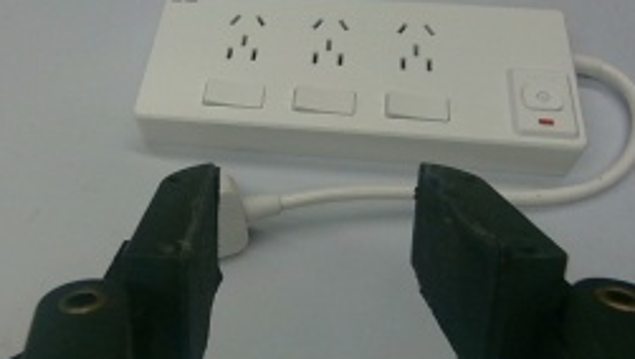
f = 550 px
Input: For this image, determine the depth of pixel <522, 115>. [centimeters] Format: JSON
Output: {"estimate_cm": 26.3}
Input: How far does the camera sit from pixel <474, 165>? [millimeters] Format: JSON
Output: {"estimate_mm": 271}
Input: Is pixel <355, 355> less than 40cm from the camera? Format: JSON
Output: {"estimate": true}
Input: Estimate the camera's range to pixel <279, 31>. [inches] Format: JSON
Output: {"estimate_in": 11.3}
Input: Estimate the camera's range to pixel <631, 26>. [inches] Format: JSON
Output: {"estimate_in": 12.9}
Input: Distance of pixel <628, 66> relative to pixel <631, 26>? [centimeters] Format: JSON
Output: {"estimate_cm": 3.2}
